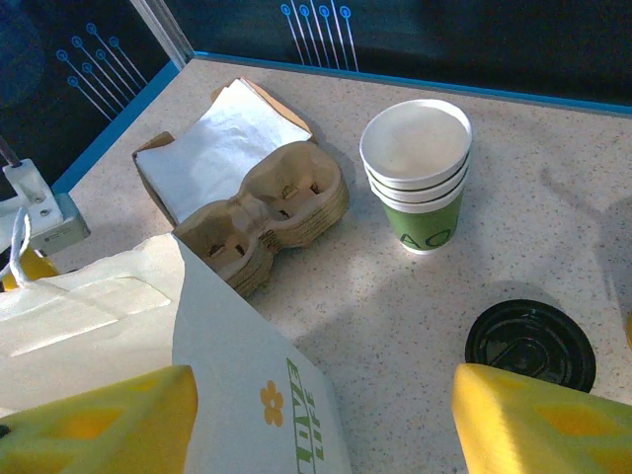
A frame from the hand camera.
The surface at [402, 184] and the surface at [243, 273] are one hundred seventy-eight millimetres apart.
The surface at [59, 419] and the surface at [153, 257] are one hundred three millimetres apart.
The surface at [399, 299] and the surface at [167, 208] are three hundred twenty-two millimetres apart.
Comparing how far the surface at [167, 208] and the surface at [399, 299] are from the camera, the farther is the surface at [167, 208].
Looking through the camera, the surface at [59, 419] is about sixty-eight millimetres away.
